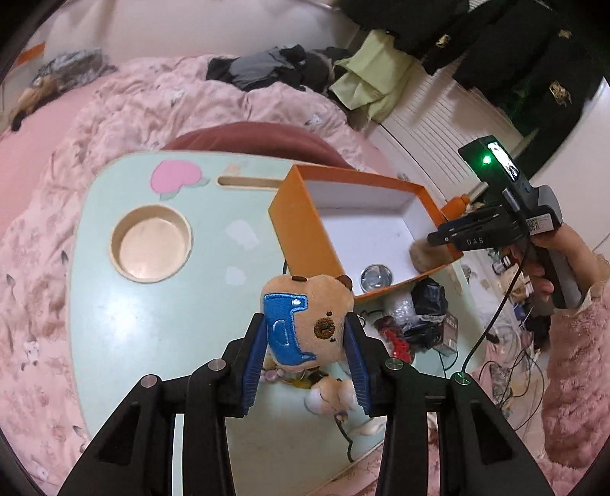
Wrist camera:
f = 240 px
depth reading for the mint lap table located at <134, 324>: 14 cm
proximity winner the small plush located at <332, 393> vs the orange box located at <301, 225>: the small plush
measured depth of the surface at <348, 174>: 24 cm
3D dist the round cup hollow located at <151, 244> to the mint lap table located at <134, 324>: 7 cm
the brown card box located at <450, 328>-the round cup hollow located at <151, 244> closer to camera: the round cup hollow
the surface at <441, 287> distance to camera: 24 cm
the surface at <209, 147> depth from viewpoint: 26 cm
